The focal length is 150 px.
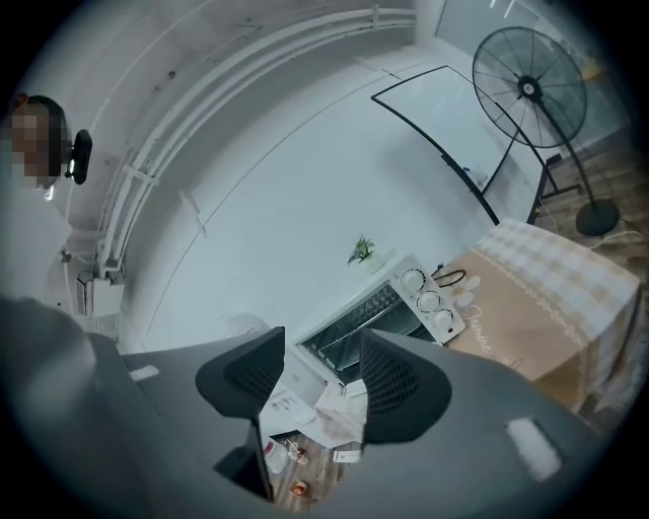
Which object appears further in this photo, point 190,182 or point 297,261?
point 190,182

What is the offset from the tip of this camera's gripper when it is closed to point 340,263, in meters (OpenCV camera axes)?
(0.123, -0.007, 0.882)

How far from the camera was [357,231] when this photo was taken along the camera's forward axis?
976 millimetres

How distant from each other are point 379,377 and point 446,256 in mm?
1151

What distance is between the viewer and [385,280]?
0.313 metres

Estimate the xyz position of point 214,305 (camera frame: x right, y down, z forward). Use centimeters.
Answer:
(-92.7, 42.8, 113.0)

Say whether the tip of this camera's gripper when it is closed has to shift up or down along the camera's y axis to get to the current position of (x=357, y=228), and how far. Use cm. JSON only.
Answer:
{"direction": "up", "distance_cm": 23.2}

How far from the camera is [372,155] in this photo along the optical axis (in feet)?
3.152

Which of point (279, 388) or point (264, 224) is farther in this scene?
point (264, 224)

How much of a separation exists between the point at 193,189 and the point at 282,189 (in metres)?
1.048

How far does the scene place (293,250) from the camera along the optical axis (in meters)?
1.035

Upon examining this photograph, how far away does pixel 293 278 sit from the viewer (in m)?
1.032

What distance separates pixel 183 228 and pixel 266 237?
1.004 metres

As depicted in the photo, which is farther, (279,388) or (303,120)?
(303,120)

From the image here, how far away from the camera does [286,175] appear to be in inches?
41.46

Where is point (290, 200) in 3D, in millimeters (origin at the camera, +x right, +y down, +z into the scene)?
(-226, -397, 1044)

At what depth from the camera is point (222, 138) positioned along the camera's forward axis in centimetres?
118.9

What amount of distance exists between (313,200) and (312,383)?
4.256 feet

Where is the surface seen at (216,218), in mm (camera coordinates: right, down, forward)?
(-904, -322, 1144)

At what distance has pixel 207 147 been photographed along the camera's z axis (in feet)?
4.005

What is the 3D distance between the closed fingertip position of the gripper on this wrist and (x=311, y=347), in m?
0.402

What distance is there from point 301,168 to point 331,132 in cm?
39.3

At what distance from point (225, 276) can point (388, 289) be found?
121.7 centimetres

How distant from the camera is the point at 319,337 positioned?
460 mm

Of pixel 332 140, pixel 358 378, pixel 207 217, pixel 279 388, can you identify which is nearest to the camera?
pixel 358 378

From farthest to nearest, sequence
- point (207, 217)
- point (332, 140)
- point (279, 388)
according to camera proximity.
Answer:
point (207, 217) > point (332, 140) > point (279, 388)

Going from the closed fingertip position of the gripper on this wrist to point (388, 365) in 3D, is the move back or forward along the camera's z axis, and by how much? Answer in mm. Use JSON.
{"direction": "back", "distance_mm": 32}
